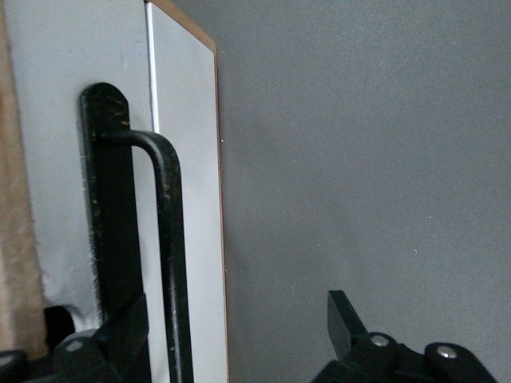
| the black bar handle seen at x=168, y=239 side-to-side offset | Left 2.9 cm. |
